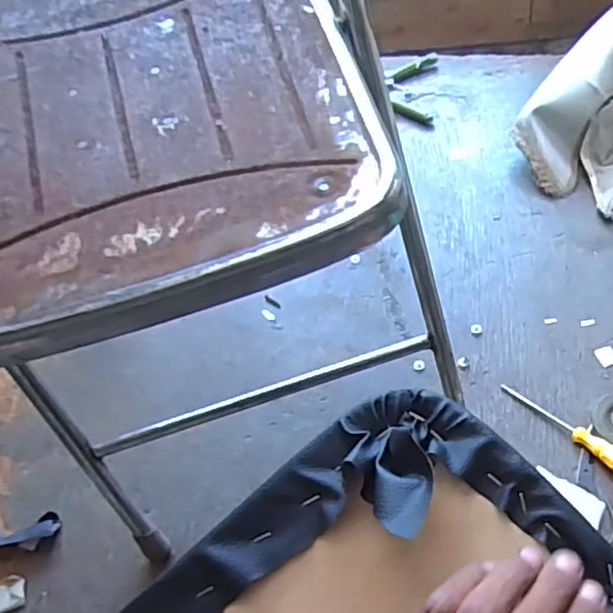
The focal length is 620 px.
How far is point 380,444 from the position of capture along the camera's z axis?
1.068 feet

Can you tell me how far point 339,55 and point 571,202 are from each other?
21.03 inches

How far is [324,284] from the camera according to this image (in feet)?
3.14

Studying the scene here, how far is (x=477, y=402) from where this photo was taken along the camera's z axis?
0.79 meters

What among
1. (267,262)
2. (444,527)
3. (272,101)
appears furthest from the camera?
(272,101)

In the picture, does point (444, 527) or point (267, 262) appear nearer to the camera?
point (444, 527)

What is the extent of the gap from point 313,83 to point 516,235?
494mm

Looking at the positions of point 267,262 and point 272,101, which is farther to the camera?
point 272,101

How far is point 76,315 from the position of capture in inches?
18.18

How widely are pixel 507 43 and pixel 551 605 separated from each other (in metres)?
1.37

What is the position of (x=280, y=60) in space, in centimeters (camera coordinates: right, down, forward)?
(-0.8, -18.5, 57.1)

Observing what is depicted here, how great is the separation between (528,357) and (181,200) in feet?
1.67

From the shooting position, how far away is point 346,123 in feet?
1.68

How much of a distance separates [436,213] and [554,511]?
74.7cm

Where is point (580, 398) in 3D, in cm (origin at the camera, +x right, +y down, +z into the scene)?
(36.0, 11.8, 75.4)

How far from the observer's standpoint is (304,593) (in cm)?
32.2

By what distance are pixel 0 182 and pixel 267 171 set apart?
0.20 m

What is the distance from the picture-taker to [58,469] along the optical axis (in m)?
0.88

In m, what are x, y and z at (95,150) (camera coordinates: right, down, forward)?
(-0.144, -0.106, 0.559)

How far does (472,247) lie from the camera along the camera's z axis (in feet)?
3.08

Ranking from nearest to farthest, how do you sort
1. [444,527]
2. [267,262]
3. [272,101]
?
[444,527]
[267,262]
[272,101]

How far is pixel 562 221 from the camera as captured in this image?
3.014 feet
